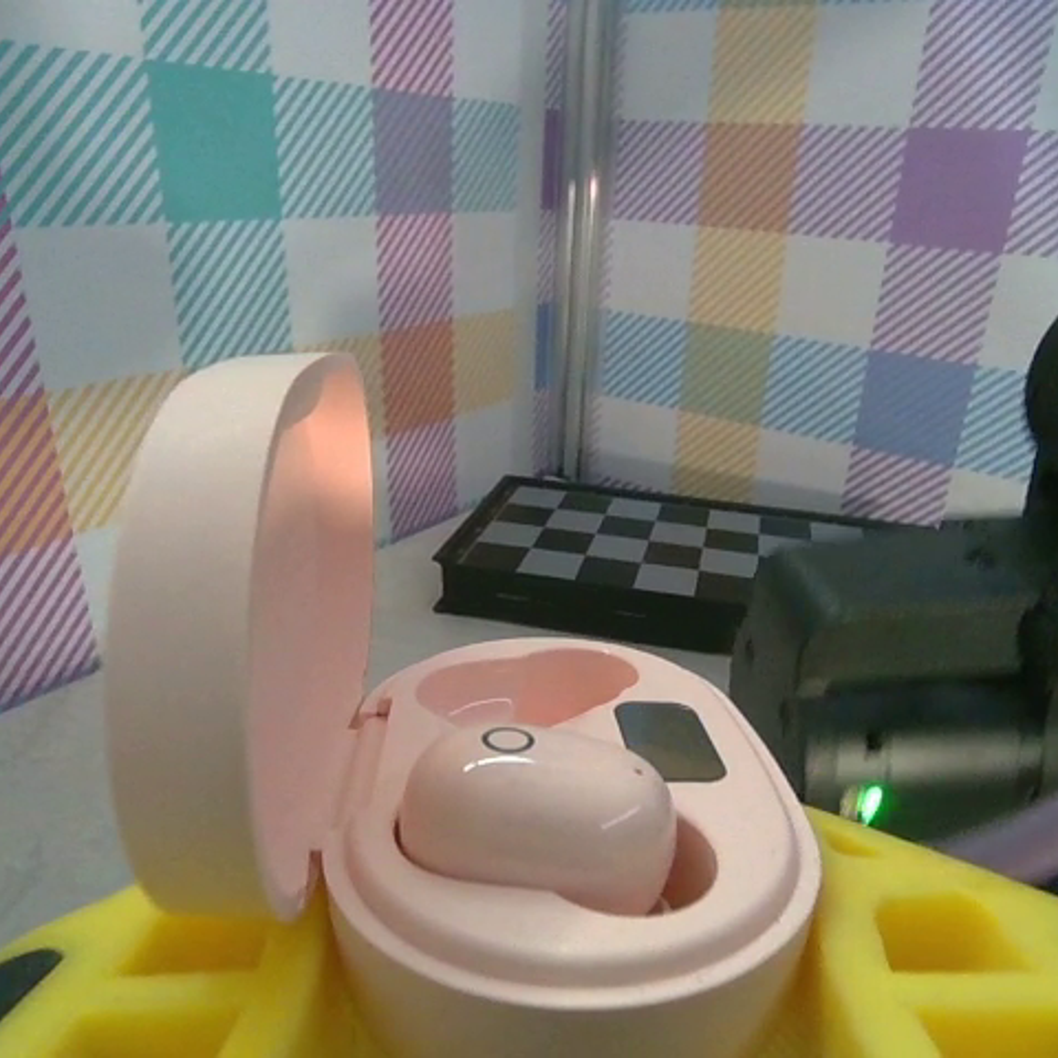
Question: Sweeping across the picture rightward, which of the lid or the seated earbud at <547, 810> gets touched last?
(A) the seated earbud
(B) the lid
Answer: (A) the seated earbud

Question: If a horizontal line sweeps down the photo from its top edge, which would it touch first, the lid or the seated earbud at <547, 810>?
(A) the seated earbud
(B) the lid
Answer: (B) the lid

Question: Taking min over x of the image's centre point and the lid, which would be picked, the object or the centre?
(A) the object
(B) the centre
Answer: (A) the object

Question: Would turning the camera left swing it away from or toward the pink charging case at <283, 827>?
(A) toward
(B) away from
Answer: (A) toward

